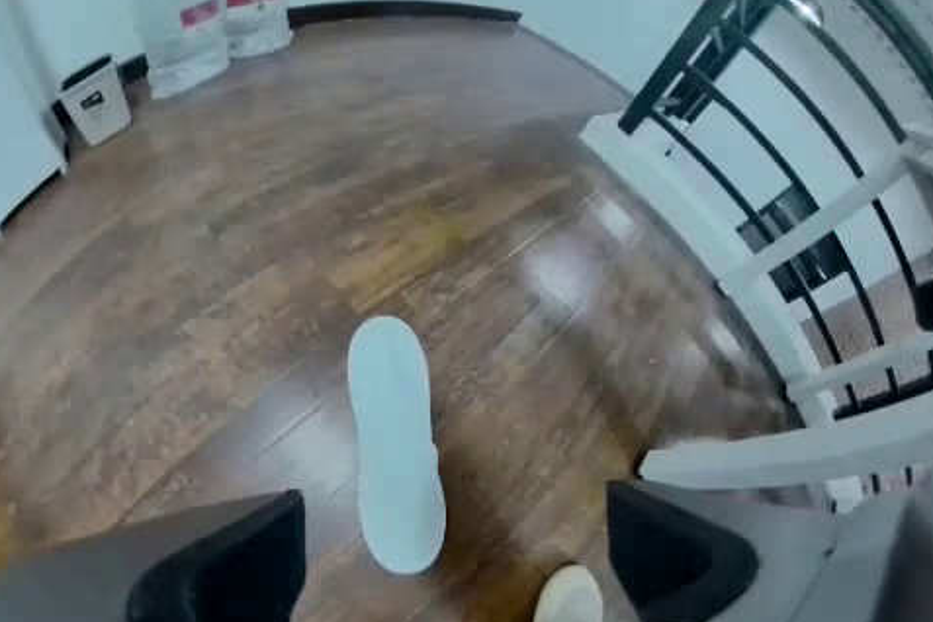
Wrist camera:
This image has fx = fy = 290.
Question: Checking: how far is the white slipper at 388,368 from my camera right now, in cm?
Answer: 42.1 cm

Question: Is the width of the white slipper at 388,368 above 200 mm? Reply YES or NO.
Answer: NO

